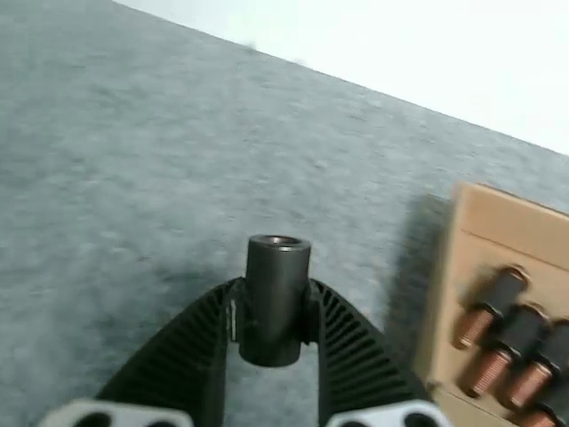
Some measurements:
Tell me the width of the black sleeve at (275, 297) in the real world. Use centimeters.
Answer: 1.8 cm
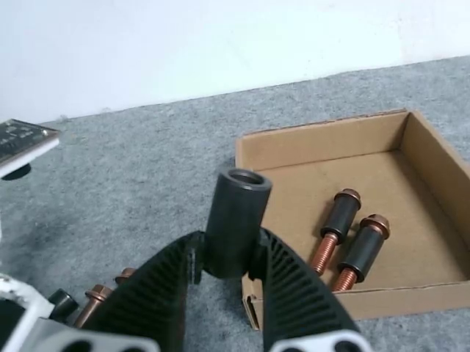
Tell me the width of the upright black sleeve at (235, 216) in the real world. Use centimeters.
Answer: 1.9 cm
